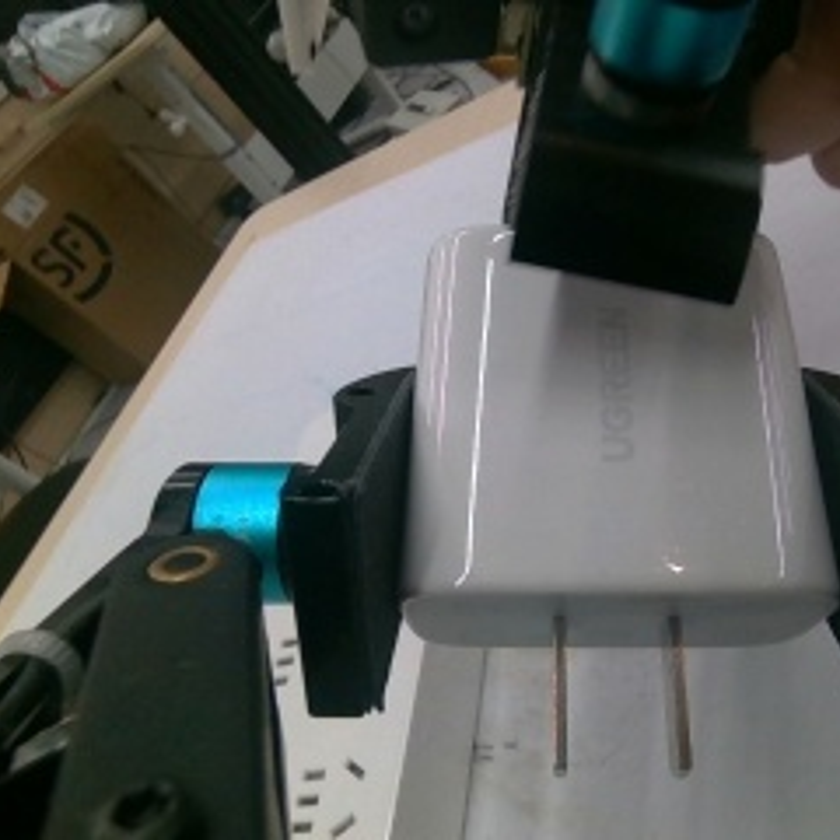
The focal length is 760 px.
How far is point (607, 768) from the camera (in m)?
0.195
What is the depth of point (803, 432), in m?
0.091
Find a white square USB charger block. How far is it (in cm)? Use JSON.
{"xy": [614, 512], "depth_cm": 8.3}
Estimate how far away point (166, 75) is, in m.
2.552
